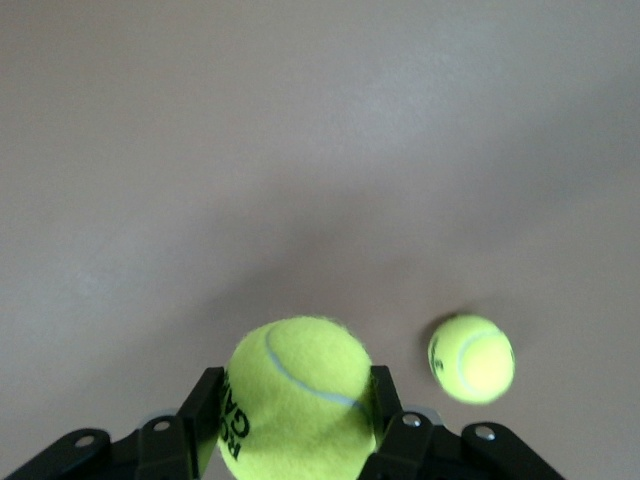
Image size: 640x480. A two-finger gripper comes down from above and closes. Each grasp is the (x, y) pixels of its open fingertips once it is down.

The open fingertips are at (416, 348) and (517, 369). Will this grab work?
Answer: Yes

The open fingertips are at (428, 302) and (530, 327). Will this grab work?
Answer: No

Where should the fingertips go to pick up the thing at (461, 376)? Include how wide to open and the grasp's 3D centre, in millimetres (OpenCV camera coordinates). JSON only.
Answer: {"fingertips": [[422, 379], [515, 328]], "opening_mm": 89, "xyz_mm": [123, 96, 325]}

